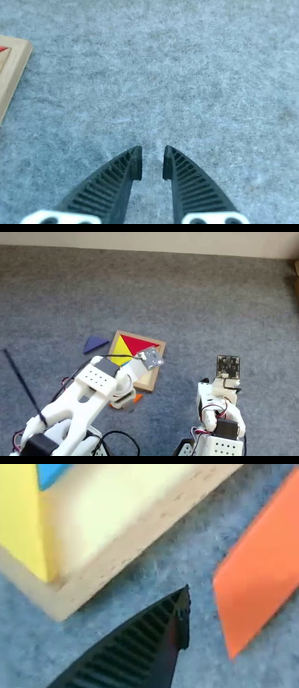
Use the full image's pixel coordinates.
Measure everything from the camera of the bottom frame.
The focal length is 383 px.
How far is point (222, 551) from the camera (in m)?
0.144
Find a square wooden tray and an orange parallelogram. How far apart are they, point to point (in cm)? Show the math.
Square wooden tray: pixel (214, 477), depth ≈ 12.7 cm
Orange parallelogram: pixel (265, 562), depth ≈ 13.4 cm
Offset across the image ≈ 3.4 cm
Depth offset = 13.4 - 12.7 = 0.7 cm
Distance = √(offset across the image² + depth offset²) = √(3.4² + 0.7²) = 3.5 cm
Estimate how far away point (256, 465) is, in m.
0.131
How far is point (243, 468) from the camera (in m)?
0.132
